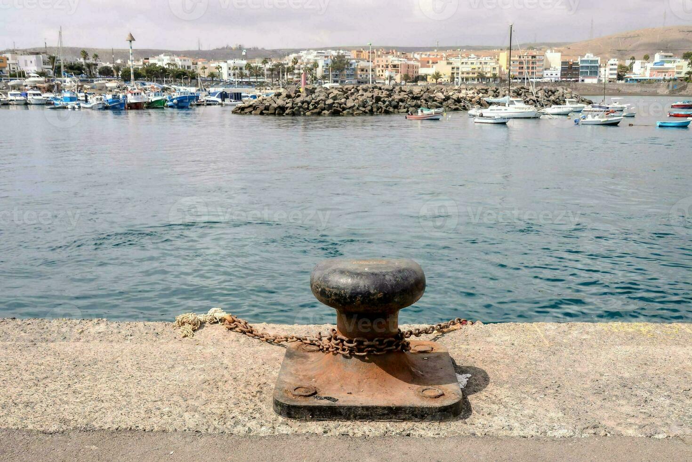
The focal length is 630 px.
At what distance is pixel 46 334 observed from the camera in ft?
15.7

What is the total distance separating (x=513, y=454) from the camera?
3055 millimetres

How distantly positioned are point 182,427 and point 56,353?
5.07 ft

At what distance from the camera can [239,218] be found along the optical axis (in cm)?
1562

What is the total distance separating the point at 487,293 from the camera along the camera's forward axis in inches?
388

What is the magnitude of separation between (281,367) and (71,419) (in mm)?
1203

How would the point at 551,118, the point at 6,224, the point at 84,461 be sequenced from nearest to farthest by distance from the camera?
the point at 84,461, the point at 6,224, the point at 551,118

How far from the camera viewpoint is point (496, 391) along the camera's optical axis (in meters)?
3.73

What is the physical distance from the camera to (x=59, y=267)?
1162cm

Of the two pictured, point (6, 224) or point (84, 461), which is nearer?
point (84, 461)

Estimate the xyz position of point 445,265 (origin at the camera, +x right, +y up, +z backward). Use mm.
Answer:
(1789, -625, -11406)

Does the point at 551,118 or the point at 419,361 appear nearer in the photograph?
the point at 419,361

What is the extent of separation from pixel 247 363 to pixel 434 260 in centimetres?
786

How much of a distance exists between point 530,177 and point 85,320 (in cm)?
2122

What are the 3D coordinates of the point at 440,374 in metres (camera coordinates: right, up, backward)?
(0.57, -0.86, -3.82)

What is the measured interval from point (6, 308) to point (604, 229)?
12.2 meters

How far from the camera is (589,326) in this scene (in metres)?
4.85

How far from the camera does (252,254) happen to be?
12234mm

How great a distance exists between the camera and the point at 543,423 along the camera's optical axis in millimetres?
3348

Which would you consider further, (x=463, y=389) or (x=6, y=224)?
(x=6, y=224)

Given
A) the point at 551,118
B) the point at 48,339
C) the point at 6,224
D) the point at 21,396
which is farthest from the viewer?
the point at 551,118

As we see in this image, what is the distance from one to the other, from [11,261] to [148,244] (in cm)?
253

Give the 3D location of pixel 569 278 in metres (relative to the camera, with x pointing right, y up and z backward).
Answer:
(3.77, -0.81, -10.67)
